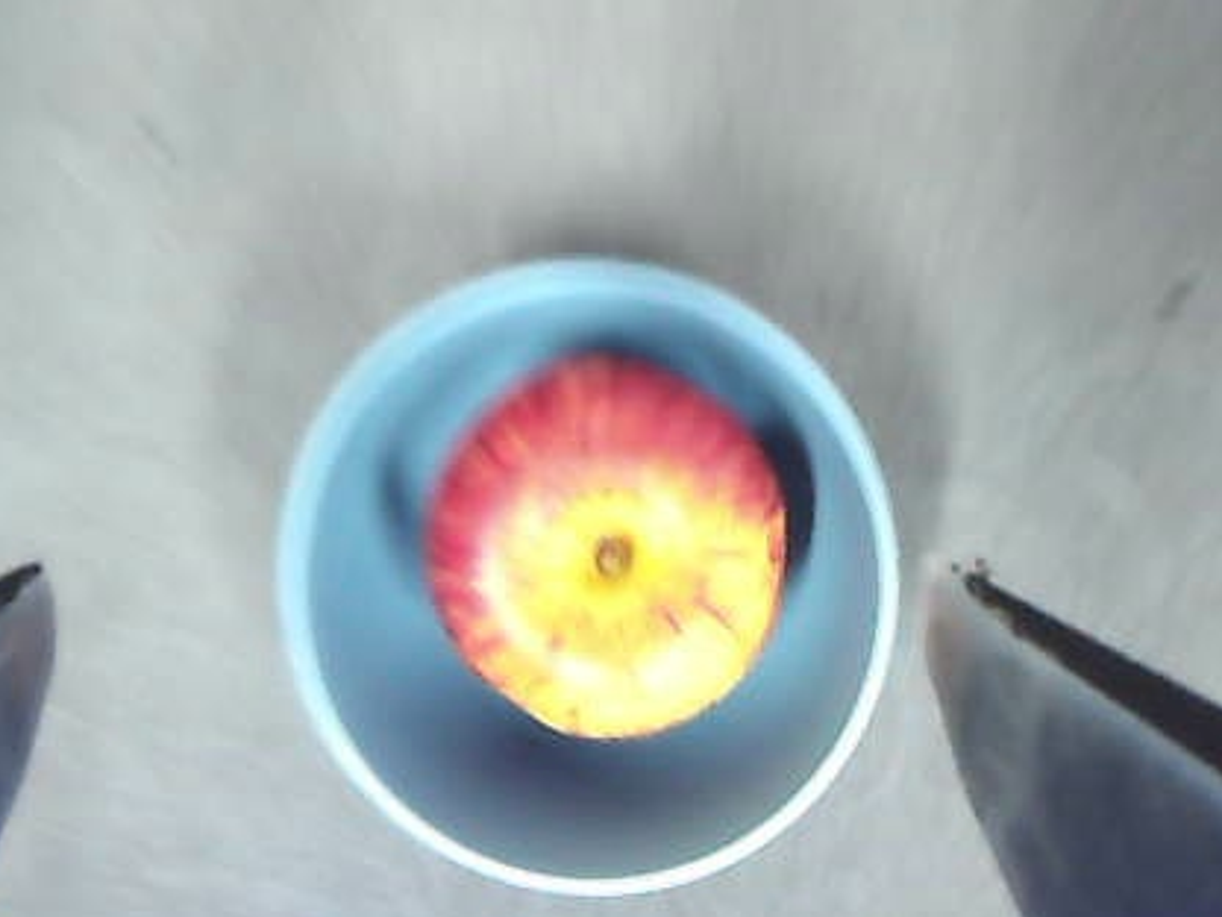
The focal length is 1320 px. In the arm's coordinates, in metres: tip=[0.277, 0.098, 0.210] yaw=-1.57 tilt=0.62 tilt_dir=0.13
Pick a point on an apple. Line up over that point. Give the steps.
Apple: pixel (609, 521)
Going straight down, the gripper lands at: (563, 636)
Offset right in the image ≈ 0.010 m
Offset up in the image ≈ 0.023 m
Image right, in the arm's axes = (cos(yaw), sin(yaw)) = (cos(-1.57), sin(-1.57)) = (0.001, -1.000)
Image up, in the arm's axes = (-sin(yaw), cos(yaw)) = (1.000, 0.001)
Move = offset right * image right + offset up * image up = 0.010 * (0.001, -1.000) + 0.023 * (1.000, 0.001) = (0.023, -0.010) m
Target = tip + move = (0.277, 0.098) + (0.023, -0.010) = (0.300, 0.088) m
Distance to move = sqrt(0.023^2 + (-0.010)^2) = 0.025 m
Lined up already (within 0.02 m)? 0.025 >= 0.02, so no
